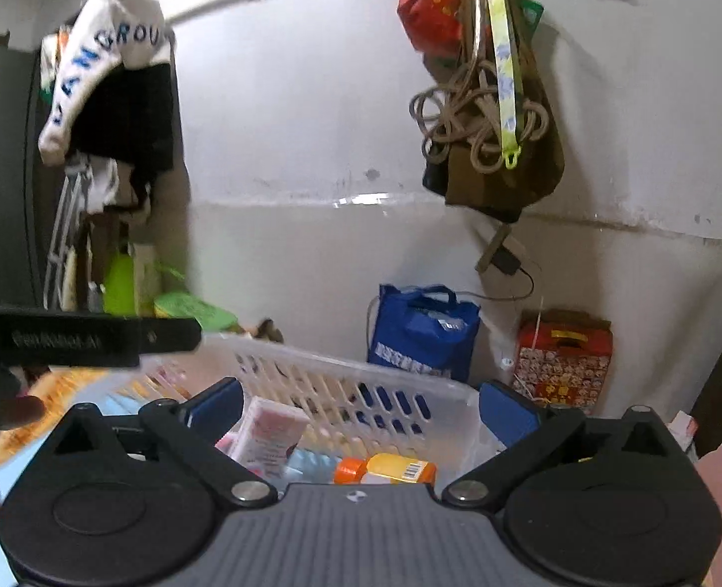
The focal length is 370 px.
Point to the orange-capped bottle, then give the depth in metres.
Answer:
[392, 469], 0.264 metres

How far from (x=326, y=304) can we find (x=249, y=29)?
34.76 inches

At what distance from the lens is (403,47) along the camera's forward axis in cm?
79.1

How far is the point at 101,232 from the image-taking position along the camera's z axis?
47.09 inches

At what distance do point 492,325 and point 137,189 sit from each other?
1117 millimetres

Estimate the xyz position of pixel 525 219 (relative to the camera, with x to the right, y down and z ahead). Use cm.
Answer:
(39.3, -17.8, 81.4)

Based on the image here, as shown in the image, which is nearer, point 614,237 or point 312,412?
point 312,412

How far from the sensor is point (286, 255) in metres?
1.027

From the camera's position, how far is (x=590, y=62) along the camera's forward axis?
25.76 inches

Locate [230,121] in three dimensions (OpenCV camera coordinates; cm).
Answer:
(-39.0, -51.4, 97.6)

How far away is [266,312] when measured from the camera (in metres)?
1.094

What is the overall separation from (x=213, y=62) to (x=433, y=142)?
80.0 centimetres

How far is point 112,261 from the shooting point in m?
0.975

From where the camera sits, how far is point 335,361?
0.981ft

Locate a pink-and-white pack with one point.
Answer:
[272, 434]

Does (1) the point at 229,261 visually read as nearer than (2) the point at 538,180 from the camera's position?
No

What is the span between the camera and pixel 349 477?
0.264 meters

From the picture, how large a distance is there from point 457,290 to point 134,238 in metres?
1.123

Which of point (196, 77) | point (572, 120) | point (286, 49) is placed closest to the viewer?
point (572, 120)
